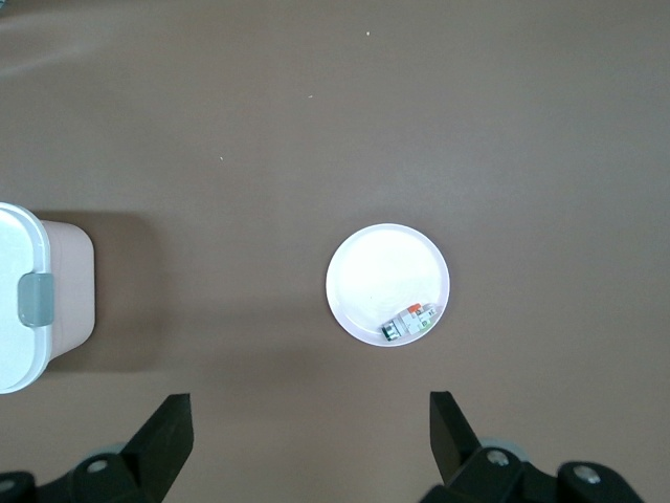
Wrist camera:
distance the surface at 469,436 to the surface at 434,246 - 0.502 meters
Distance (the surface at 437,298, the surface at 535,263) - 0.159 meters
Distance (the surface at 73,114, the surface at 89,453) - 0.545 meters
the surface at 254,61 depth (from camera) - 0.621 meters
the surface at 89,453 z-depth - 0.653 meters
